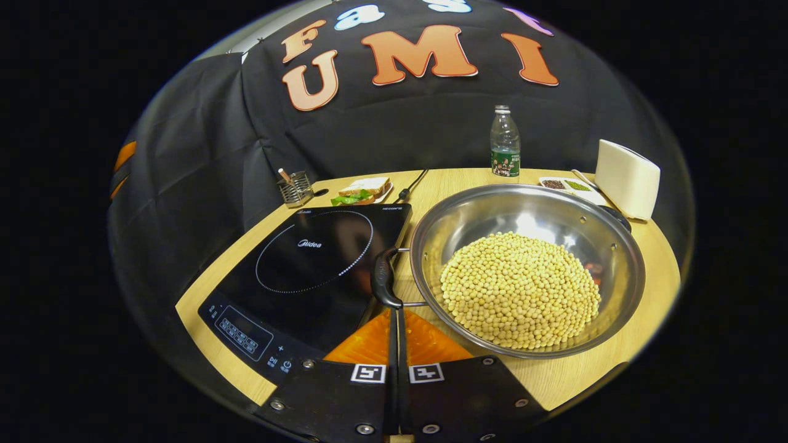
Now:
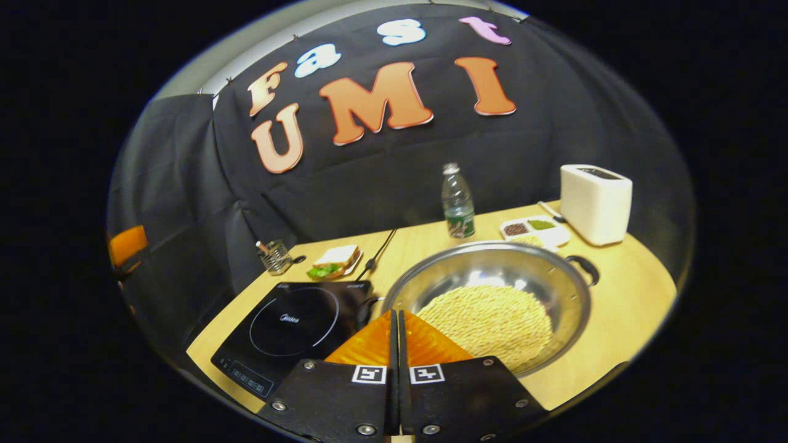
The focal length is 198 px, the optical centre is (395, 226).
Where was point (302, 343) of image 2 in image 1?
[322, 268]
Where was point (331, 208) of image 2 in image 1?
[361, 146]
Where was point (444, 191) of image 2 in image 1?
[493, 128]
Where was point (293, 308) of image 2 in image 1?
[315, 234]
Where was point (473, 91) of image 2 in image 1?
[518, 60]
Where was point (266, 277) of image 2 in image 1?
[282, 211]
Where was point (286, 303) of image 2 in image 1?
[307, 228]
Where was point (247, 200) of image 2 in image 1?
[270, 138]
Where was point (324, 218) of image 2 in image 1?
[352, 157]
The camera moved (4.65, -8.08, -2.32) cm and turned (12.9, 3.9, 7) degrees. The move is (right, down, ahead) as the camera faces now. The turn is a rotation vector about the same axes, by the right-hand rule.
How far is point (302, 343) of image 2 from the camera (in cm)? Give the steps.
Same point in image 1: (322, 268)
Lens distortion: too large to triangulate
Depth: about 22.3 cm
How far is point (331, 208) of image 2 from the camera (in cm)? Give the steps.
Same point in image 1: (361, 146)
Lens distortion: too large to triangulate
Depth: about 75.9 cm
